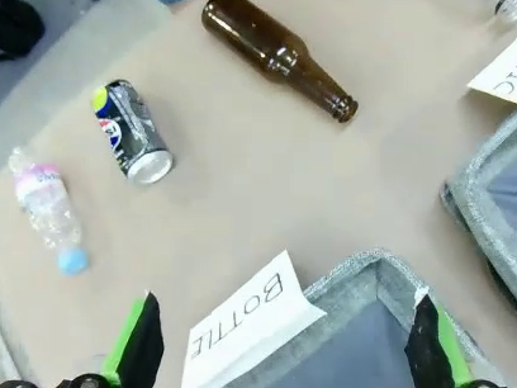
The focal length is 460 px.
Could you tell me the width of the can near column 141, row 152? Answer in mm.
Something like 50 millimetres.

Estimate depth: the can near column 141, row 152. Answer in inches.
Roughly 17.7 inches.

